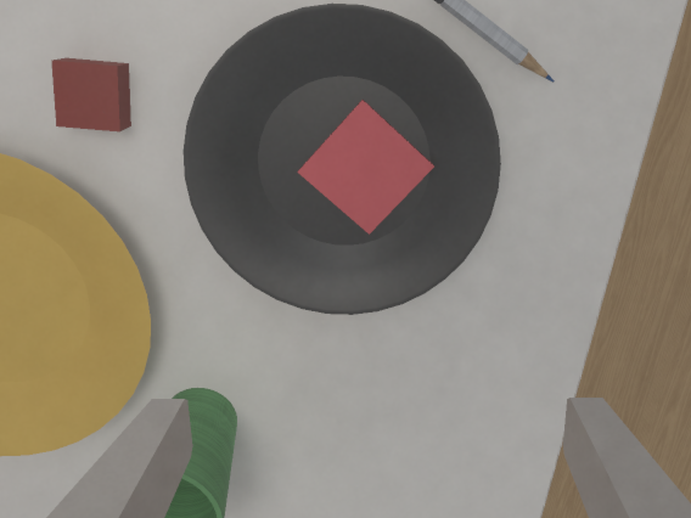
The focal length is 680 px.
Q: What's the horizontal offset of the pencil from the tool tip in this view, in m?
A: right by 0.057 meters
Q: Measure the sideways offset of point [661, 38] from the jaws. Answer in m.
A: right by 0.161 meters
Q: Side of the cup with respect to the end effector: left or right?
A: left
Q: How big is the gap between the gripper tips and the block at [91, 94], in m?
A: 0.320 meters
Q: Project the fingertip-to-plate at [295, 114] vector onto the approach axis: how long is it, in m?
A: 0.290 meters
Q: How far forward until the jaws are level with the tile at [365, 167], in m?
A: 0.287 meters
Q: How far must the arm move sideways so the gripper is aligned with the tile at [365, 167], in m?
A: left by 0.011 meters
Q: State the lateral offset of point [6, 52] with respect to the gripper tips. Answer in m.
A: left by 0.216 meters
